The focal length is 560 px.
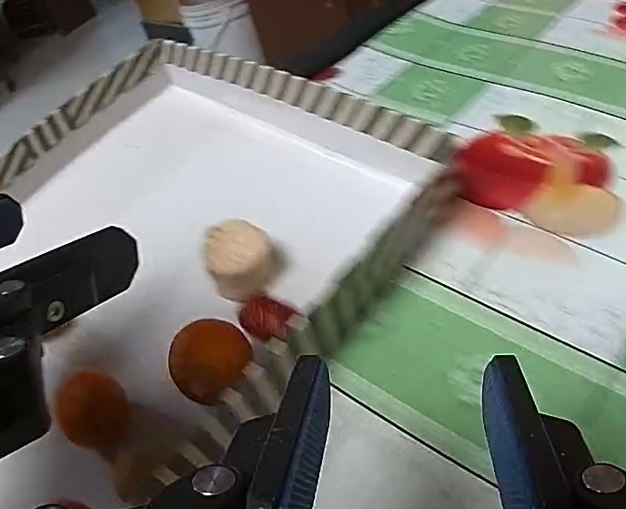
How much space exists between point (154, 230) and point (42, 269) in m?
0.153

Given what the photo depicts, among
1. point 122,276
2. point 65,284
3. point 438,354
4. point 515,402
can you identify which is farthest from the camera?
point 438,354

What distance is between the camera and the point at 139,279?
26.0 cm

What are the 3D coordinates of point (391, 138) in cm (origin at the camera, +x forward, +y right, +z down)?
(25.3, 3.6, -5.3)

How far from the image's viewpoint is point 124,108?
13.60 inches

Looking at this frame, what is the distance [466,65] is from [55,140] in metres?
0.262

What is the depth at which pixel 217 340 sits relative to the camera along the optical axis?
20.0cm

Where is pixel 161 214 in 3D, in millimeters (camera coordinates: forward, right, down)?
(285, -79, -20)

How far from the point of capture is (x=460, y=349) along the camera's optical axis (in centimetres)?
20.2

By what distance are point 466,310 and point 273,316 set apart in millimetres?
75

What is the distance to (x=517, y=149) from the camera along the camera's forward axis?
0.875 feet

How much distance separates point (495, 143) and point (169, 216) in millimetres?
172

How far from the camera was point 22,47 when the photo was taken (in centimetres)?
333.7

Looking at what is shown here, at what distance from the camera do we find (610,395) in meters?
0.171

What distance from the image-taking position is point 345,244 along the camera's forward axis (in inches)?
9.69

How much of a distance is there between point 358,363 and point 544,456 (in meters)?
0.131

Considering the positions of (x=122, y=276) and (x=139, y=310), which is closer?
(x=122, y=276)

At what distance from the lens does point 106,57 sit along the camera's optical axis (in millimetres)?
2640

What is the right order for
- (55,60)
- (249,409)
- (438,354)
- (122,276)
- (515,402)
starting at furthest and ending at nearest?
(55,60)
(438,354)
(249,409)
(122,276)
(515,402)

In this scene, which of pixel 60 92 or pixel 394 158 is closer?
pixel 394 158

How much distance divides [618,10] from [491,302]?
0.285 meters

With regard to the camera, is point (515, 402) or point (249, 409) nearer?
point (515, 402)

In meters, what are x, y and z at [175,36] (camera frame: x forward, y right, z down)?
(2.165, -0.594, -0.887)
